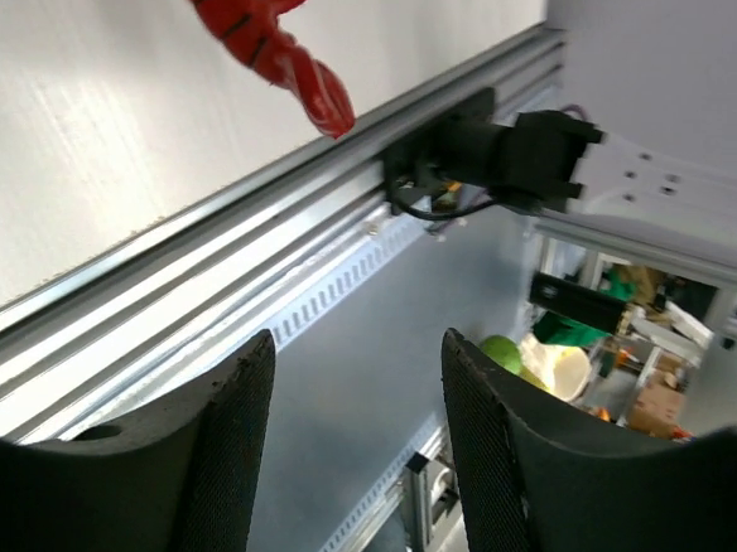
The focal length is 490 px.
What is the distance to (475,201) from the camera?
0.59 meters

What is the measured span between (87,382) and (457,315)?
51.2 centimetres

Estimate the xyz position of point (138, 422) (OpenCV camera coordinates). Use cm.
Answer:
(-3.8, 2.4, 7.9)

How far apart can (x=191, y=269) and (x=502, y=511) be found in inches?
11.16

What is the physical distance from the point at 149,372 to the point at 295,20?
0.25 meters

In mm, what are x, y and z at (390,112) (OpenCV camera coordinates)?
(19, -147, 439)

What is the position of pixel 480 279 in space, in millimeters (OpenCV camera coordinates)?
(164, 3, 729)

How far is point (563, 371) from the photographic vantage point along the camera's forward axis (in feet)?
6.27

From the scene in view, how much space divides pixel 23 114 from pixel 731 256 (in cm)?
81.0

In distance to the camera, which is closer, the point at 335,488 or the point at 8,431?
the point at 8,431

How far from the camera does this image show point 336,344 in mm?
488

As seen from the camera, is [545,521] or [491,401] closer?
[545,521]

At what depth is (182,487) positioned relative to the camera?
0.238 feet

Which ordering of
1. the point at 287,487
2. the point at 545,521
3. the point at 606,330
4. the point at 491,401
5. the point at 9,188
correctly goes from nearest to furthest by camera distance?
the point at 545,521 < the point at 491,401 < the point at 9,188 < the point at 287,487 < the point at 606,330

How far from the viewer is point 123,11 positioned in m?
0.24

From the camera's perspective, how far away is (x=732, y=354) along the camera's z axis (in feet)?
3.63

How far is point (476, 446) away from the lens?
105mm

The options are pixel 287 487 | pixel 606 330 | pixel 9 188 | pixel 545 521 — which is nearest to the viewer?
pixel 545 521

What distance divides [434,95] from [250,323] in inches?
11.20

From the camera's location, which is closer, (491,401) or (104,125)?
(491,401)

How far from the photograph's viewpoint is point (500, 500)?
8.8 centimetres

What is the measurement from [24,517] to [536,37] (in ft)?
2.39

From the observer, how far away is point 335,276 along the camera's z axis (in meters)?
0.45
